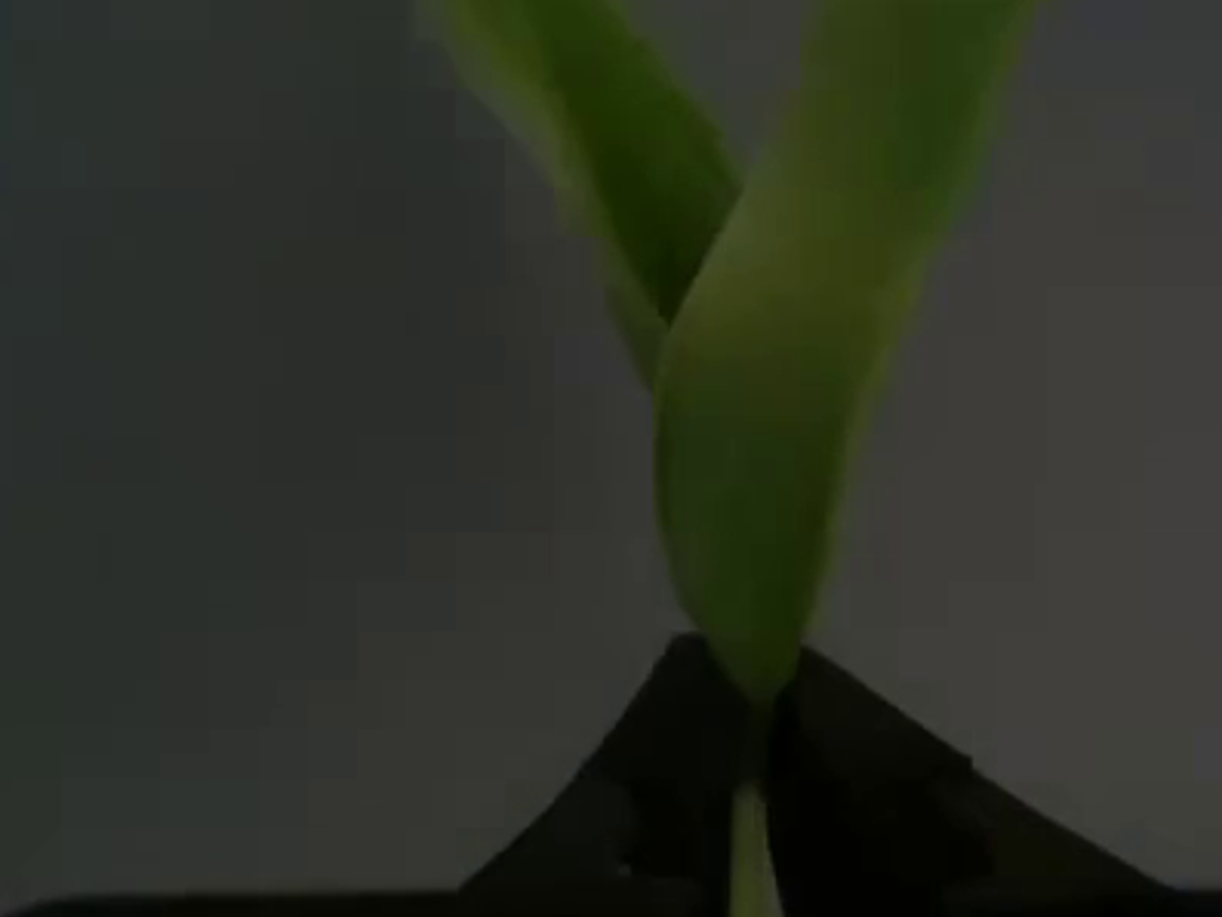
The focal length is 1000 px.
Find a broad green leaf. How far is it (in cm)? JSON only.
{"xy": [567, 69], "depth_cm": 12.5}
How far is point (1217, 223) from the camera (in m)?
0.17
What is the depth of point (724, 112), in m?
0.13
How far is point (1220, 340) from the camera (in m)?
0.17
